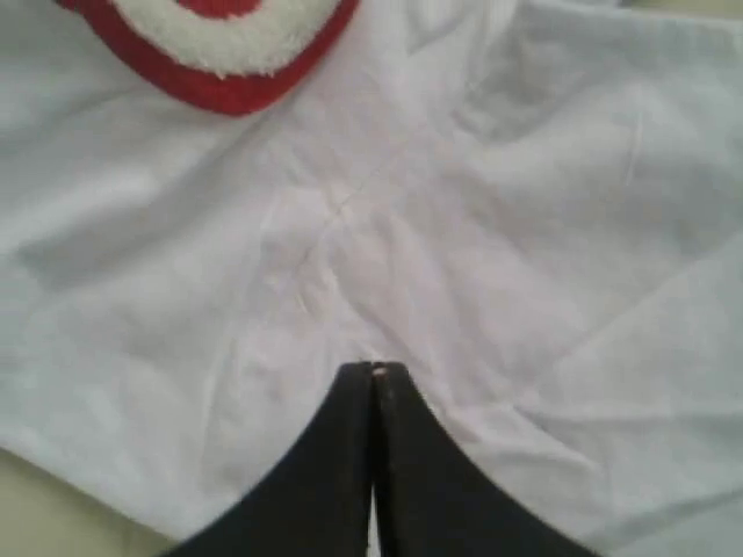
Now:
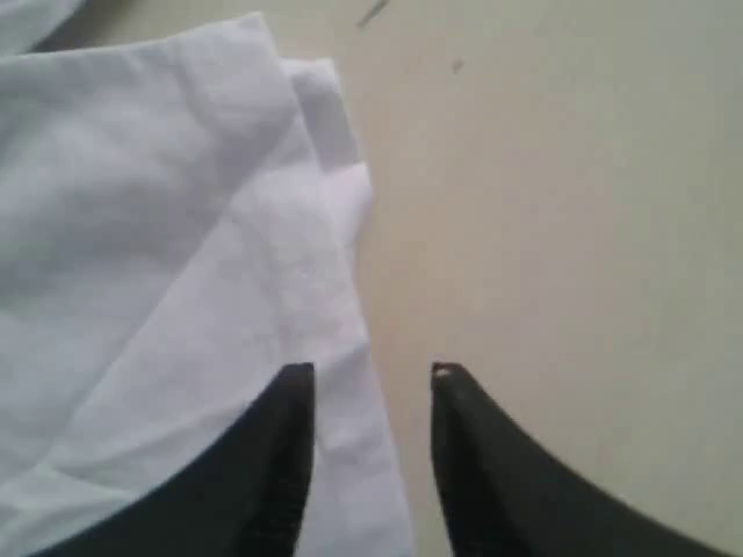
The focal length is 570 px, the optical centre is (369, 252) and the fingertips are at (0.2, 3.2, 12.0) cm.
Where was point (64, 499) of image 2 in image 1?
[523, 443]
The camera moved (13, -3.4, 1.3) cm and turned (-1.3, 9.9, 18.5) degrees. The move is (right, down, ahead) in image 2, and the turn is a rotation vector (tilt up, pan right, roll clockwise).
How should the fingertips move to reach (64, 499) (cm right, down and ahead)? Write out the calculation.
Match in image 1: (523, 443)
Lens distortion: small
With the camera's turn undone = (523, 443) rotated by (1.3, -9.9, -18.5) degrees = (470, 381)
Parallax in x = 470 - 64 = 406 px
Pixels from centre = 470 - 369 = 101 px
Depth = (focal length * move right - pixels from centre * move ahead) / parallax = (570 * 13 - 101 * 1.3) / 406 = (7410 - 131.3) / 406 = 7278.7 / 406 = 17.9 cm
Right of the camera = (x - centre x) * depth / focal length = (64 - 369) * 17.9 / 570 = -9.6 cm
Down from the camera = (y - centre y) * depth / focal length = (499 - 252) * 17.9 / 570 = 7.8 cm
Offset = (right, down, depth) - fingertips = (-9.6, 7.8, 17.9) - (0.2, 3.2, 12.0) = (-9.8, 4.6, 5.9) cm
If I closed now, would that point be between the fingertips? no
